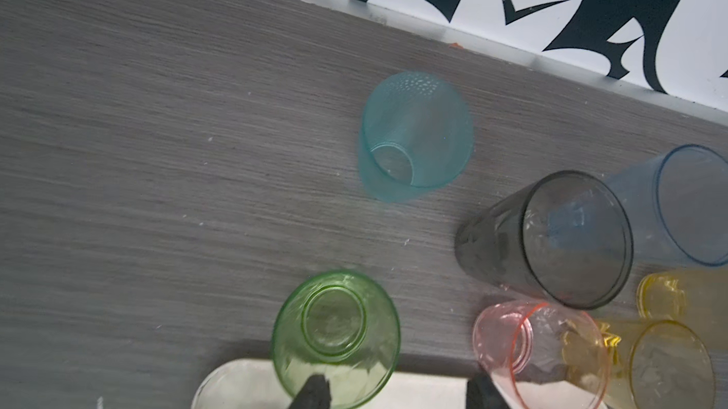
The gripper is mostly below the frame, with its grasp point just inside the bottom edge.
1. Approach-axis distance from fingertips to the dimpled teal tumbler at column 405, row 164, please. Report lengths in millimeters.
263 millimetres
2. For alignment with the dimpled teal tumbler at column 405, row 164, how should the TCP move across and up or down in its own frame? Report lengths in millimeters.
14 millimetres to the right; 38 millimetres down
